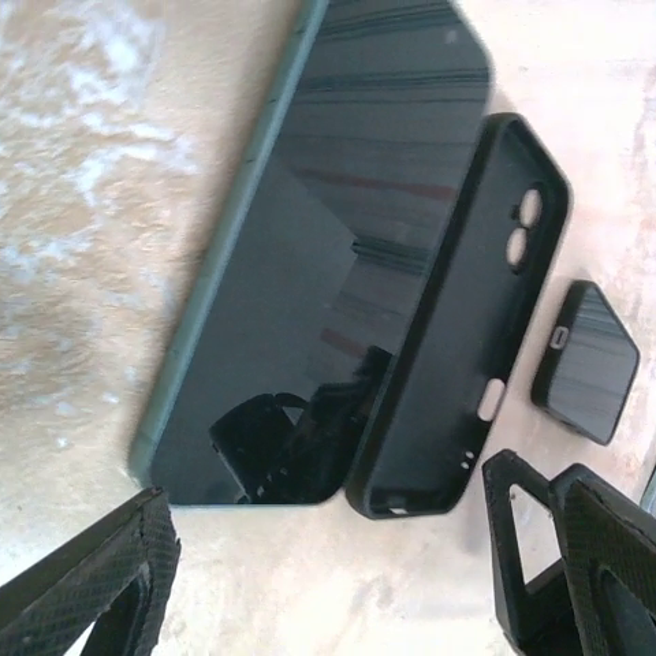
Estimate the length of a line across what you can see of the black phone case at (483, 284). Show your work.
Real size ≈ 15.3 cm
Opposite edges: (395, 515), (539, 141)
Size in pixels = √((539 − 395)² + (515 − 141)²) = 401 px
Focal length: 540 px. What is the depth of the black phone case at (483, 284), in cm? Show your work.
Depth = focal length × real size / size in pixels = 540 × 15.3 / 401 = 20.6 cm
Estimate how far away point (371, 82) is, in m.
0.13
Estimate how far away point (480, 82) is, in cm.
16.3
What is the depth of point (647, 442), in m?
0.55
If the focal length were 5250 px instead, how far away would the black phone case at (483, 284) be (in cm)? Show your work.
Depth = focal length × real size / size in pixels = 5250 × 15.3 / 401 = 200.3 cm
